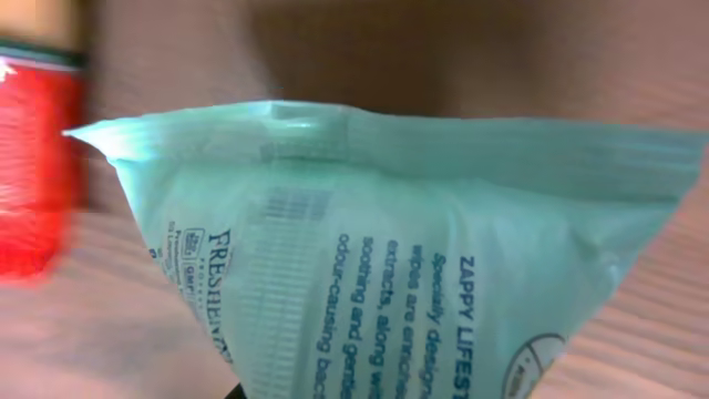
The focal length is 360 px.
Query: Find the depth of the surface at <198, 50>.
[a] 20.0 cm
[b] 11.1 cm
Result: b
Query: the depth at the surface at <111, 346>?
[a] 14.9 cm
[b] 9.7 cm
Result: a
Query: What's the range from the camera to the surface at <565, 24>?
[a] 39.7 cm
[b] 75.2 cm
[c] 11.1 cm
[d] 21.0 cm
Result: c
